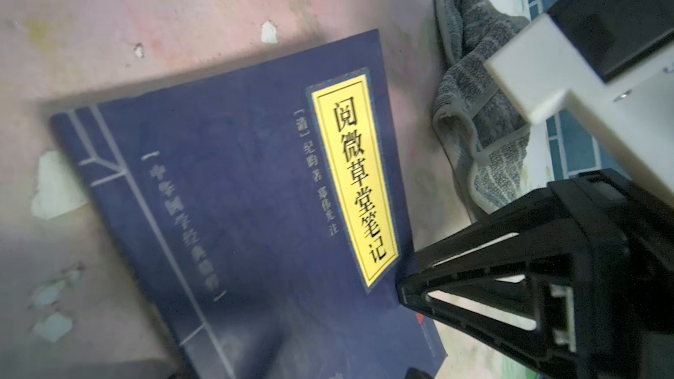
The yellow title label at <340, 101> is the target; the vertical direction the book at <241, 171> needs to travel in the image is up.
Shifting the grey striped cloth at <477, 103> onto where the book at <241, 171> is means going, along the camera's axes, 151 millimeters left, 60 millimeters down and 111 millimeters back.
To avoid the yellow title label at <340, 101>, the gripper should sidestep left.
Relative to the yellow title label at <340, 101>, the grey striped cloth at <477, 103> in camera depth is farther.
